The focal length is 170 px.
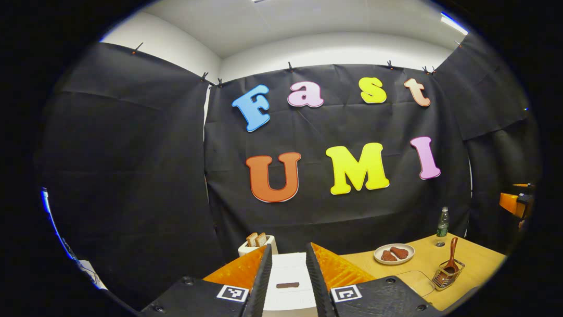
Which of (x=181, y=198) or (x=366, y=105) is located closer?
(x=181, y=198)

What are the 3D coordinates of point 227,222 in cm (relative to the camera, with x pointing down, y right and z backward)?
(40.4, -31.9, -85.3)

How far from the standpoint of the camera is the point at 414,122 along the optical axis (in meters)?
0.727

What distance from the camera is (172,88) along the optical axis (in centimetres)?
74.6

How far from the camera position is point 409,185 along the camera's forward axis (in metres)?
0.685

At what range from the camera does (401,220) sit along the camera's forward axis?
658 mm

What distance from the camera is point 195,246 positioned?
0.661m

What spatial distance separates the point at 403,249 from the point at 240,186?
0.911 meters

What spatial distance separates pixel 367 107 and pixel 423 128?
1.250 feet

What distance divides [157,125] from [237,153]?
49.9 cm

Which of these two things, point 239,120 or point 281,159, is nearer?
point 281,159

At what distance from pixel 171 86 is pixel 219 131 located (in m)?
0.473

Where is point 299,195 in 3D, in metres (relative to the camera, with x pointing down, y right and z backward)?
(0.215, 0.090, -0.817)

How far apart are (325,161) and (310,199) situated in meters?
0.239

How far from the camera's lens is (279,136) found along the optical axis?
0.927 m

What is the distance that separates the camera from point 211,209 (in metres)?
0.850

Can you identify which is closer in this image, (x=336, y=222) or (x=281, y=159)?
(x=336, y=222)

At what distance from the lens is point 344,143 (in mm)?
837

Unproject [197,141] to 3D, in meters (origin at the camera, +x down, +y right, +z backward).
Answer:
(-0.118, -0.486, -0.879)

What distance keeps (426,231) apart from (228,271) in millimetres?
1075

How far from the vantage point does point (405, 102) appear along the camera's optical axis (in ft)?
2.485
